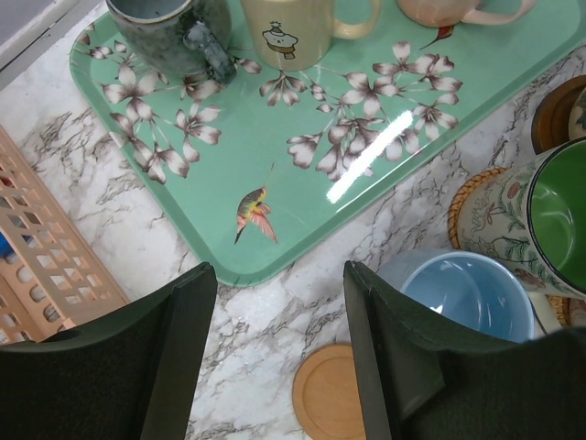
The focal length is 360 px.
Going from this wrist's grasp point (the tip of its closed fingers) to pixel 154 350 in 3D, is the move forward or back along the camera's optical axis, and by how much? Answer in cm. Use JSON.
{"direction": "back", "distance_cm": 6.5}

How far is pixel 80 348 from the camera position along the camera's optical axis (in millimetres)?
61

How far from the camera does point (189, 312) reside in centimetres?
11.2

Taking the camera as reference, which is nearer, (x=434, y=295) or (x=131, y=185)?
(x=434, y=295)

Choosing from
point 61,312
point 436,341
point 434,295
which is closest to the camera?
point 436,341

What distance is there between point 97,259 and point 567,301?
0.43m

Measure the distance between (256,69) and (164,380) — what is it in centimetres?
32.4

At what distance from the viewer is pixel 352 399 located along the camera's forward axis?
31.2cm

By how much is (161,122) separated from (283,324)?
0.746 feet

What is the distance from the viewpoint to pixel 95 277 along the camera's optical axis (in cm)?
32.3

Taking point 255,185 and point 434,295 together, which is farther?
point 255,185

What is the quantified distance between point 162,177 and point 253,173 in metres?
0.09

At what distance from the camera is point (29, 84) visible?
370mm

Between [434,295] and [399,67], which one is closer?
[434,295]

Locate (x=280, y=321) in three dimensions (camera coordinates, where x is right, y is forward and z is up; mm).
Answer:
(-14, 328, -88)

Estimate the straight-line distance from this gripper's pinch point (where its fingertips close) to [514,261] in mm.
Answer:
178

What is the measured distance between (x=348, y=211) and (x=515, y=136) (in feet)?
0.57

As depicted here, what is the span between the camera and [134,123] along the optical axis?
35.3 centimetres

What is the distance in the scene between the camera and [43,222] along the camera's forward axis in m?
0.31

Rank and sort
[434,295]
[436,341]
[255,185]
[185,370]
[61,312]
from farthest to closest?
[255,185]
[434,295]
[61,312]
[185,370]
[436,341]

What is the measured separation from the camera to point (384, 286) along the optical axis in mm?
112

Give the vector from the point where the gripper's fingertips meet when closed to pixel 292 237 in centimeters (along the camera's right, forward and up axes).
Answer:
(0.4, 18.3, 0.6)

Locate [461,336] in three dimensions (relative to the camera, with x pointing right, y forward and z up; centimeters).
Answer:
(3.3, 7.1, -2.2)

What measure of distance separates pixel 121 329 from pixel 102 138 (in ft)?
1.11

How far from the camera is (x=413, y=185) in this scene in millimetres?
335

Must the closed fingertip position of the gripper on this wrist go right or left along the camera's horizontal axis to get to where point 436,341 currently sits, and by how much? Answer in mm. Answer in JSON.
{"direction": "right", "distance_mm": 34}

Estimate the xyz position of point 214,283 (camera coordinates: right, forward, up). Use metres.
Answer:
(-0.033, 0.147, -0.024)
